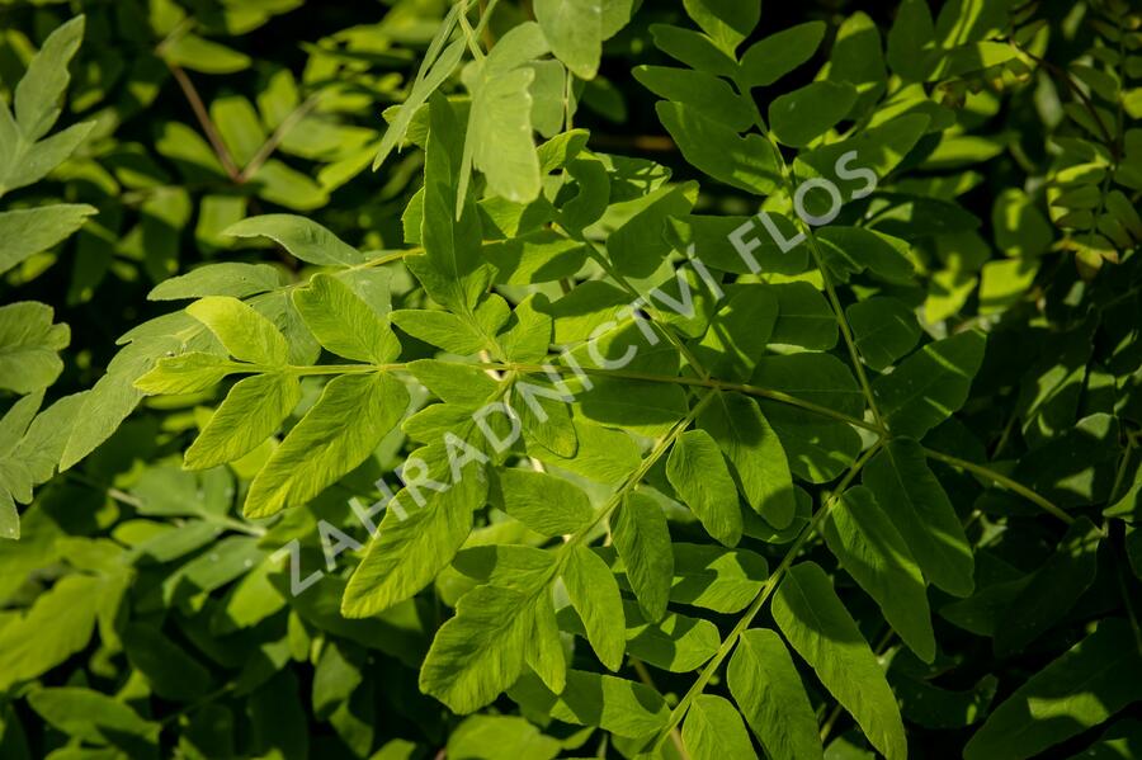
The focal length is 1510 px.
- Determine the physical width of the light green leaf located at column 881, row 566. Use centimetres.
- 1.7 centimetres.
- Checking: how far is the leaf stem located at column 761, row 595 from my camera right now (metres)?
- 0.432 metres.
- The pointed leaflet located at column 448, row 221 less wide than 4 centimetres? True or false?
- True.
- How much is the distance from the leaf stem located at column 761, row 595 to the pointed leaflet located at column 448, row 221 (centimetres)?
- 13.9 centimetres.
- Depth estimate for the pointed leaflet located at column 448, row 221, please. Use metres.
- 0.407 metres.
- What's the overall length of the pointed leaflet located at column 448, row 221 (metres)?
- 0.059 metres.
